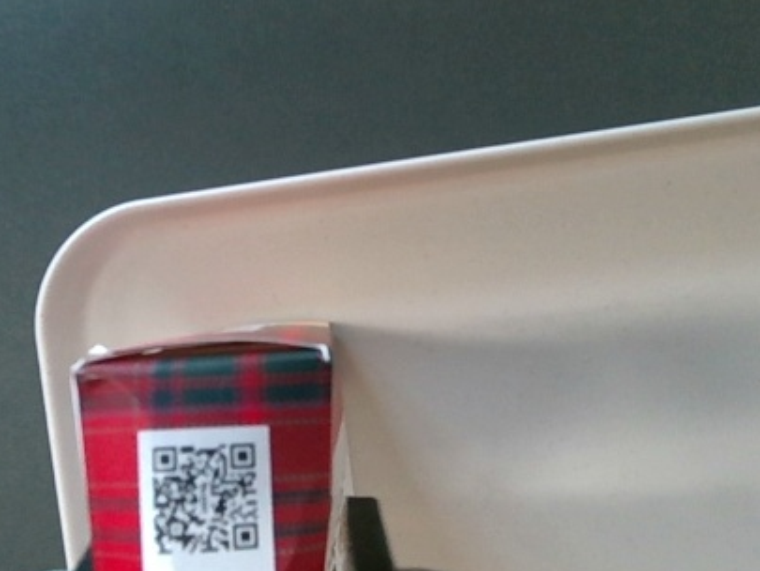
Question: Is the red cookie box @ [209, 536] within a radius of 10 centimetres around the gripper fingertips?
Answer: Yes

